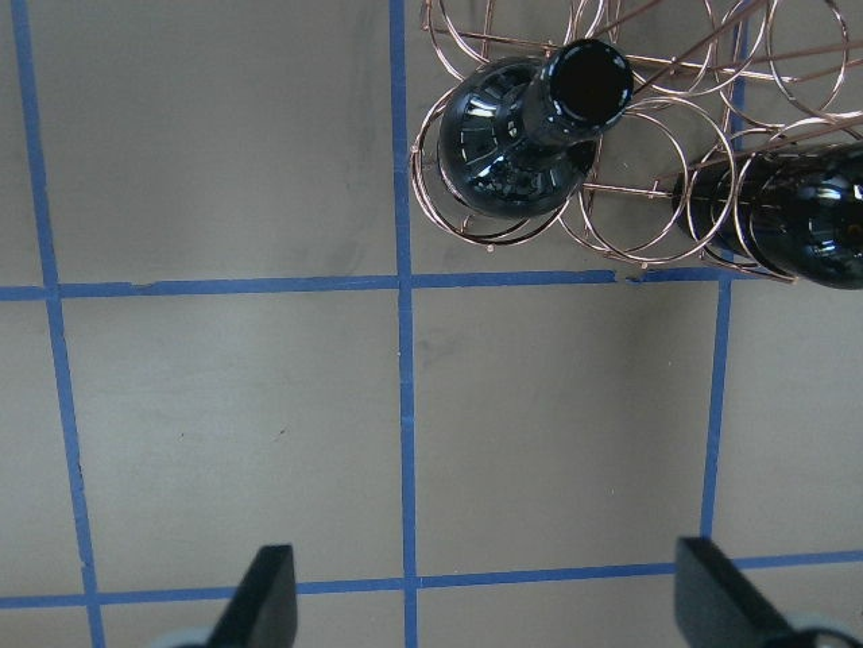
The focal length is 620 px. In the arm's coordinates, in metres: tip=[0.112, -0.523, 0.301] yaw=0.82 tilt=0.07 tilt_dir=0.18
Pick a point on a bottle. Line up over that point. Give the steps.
Bottle: pixel (522, 122)
Spot straight below the gripper: (429, 349)
Gap right in the image ≈ 0.027 m
Gap up in the image ≈ 0.122 m
Image right, in the arm's axes = (cos(yaw), sin(yaw)) = (cos(0.82), sin(0.82)) = (0.682, 0.731)
Image up, in the arm's axes = (-sin(yaw), cos(yaw)) = (-0.731, 0.682)
Move = gap right × image right + gap up × image up = 0.027 × (0.682, 0.731) + 0.122 × (-0.731, 0.682) = (-0.071, 0.103) m
Target = tip + move = (0.112, -0.523) + (-0.071, 0.103) = (0.041, -0.420) m
Distance to move = √((-0.071)² + 0.103²) = 0.125 m
Lined up already (within 0.02 m)? 0.125 ≥ 0.02, so no
